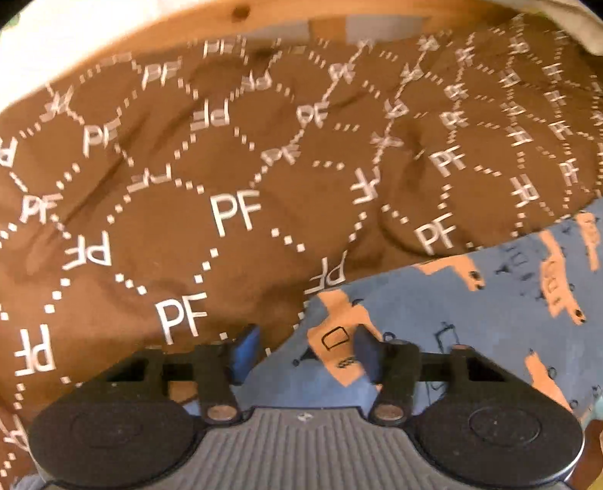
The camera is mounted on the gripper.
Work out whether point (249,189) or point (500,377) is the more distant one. point (249,189)
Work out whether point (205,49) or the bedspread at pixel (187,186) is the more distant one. point (205,49)
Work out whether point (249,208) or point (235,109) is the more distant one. point (235,109)
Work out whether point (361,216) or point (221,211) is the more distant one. point (361,216)
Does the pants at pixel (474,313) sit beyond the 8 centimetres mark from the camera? yes
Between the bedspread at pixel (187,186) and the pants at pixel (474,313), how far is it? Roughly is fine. 22 centimetres
